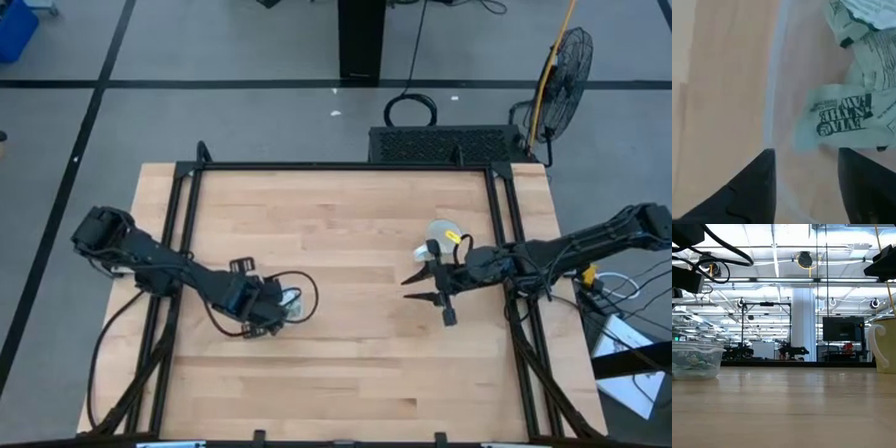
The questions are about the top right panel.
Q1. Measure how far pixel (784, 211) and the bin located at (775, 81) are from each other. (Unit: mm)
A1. Around 80 mm.

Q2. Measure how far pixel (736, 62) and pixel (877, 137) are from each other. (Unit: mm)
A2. Around 87 mm.

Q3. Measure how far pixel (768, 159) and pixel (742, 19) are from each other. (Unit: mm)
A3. Around 90 mm.

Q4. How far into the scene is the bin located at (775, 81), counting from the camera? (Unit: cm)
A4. Around 15.3 cm.

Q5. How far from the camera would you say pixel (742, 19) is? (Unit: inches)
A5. Around 6.0 in.

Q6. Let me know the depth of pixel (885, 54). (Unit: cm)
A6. Around 12.0 cm.

